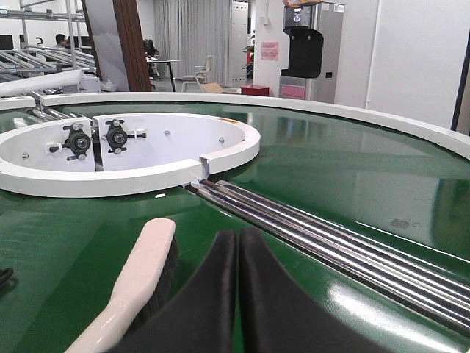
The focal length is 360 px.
**Question:** Turn this picture through a full turn: is the rollers then on the right or left of it?
A) left
B) right
**Answer:** B)

**Question:** To hide the rollers, which half of the photo should you cover, the left or right?
A) left
B) right
**Answer:** B)

